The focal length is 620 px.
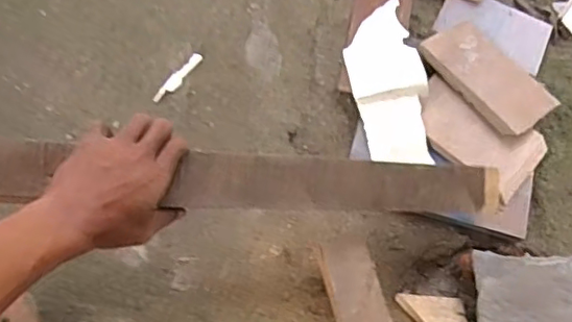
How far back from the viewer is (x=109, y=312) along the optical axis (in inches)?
29.80

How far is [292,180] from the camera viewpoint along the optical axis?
635 mm

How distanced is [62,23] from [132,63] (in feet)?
0.433

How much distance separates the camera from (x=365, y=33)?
0.910 meters

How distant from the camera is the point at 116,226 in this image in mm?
525

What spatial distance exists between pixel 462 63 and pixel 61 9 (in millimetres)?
609

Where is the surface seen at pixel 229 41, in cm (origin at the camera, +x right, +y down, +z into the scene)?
(-8.6, -18.1, 93.8)

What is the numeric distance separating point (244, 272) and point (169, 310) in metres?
0.102

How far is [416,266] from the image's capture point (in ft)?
2.686

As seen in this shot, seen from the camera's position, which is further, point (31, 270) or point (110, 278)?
point (110, 278)

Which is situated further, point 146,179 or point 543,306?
point 543,306

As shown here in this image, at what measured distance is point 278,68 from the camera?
0.920m

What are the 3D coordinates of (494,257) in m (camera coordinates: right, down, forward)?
(0.256, 0.119, 0.756)

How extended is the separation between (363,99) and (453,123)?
0.418 feet

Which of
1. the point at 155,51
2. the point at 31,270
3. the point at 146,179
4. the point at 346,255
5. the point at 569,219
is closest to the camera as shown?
the point at 31,270

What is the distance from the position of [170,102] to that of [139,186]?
14.71 inches

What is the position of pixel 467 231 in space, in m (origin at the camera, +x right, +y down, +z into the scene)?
(0.243, 0.095, 0.825)

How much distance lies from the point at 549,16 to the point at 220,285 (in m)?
0.668

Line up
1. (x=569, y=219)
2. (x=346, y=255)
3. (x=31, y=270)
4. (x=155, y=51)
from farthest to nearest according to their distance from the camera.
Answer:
(x=155, y=51), (x=569, y=219), (x=346, y=255), (x=31, y=270)

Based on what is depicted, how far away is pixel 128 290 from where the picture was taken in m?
0.770

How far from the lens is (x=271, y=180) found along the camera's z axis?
2.050 feet

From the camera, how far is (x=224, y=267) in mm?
788
